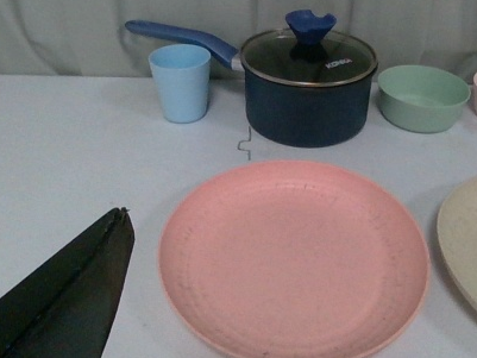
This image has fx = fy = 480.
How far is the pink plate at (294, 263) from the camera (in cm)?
39.1
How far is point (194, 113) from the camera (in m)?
0.617
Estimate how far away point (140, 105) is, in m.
0.660
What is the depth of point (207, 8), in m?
0.638
